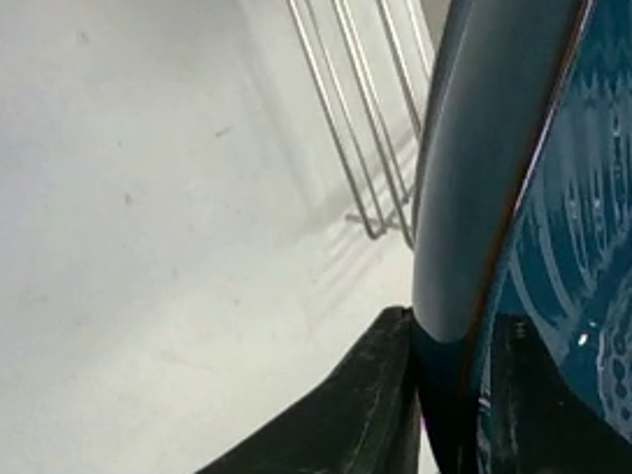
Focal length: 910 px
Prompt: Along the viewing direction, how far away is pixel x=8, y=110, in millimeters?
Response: approximately 329 millimeters

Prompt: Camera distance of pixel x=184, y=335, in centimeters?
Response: approximately 39.9 centimeters

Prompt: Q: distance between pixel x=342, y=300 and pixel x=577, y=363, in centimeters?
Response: approximately 31.6 centimeters

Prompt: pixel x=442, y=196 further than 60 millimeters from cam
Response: yes

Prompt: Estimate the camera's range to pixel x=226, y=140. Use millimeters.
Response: approximately 417 millimeters

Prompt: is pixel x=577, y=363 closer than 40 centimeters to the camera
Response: yes

